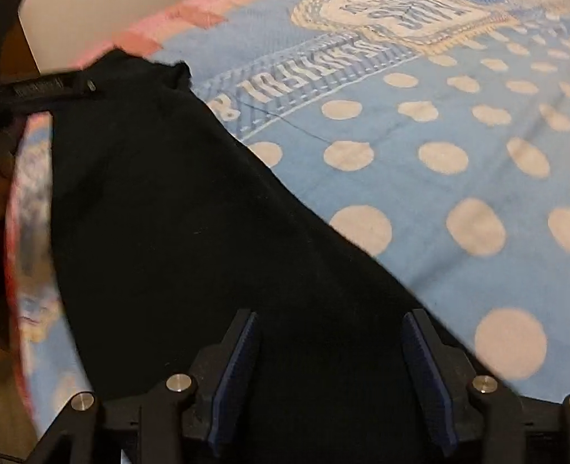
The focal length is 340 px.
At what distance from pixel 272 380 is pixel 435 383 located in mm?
59

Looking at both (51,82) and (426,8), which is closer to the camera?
(51,82)

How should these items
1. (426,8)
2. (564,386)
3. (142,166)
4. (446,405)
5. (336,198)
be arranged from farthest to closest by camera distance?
(426,8) > (142,166) > (336,198) > (564,386) > (446,405)

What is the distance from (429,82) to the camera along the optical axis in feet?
0.795

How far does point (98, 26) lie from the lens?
1.597 meters

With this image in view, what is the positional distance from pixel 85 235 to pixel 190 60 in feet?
0.909

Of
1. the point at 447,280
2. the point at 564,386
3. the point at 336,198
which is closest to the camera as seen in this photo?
the point at 564,386

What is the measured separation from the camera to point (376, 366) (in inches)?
4.27

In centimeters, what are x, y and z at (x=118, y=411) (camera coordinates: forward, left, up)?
(7.0, 4.3, -4.5)

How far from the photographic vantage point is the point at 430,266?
0.132 meters

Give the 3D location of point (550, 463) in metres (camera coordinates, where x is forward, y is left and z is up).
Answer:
(0.046, -0.058, -0.054)

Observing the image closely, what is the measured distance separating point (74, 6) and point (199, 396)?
229.4cm

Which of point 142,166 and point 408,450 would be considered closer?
point 408,450

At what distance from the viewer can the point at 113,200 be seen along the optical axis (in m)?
0.202

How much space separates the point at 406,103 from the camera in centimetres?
22.3

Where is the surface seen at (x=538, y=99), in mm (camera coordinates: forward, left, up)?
(204, -201, 108)

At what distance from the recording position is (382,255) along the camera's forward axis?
14.2 centimetres

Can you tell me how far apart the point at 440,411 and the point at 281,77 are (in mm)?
285

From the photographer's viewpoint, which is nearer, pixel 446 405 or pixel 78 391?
pixel 446 405

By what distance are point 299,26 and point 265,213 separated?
0.351 m

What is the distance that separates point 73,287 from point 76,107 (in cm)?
25.5

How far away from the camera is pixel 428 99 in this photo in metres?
0.222

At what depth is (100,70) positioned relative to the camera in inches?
15.94
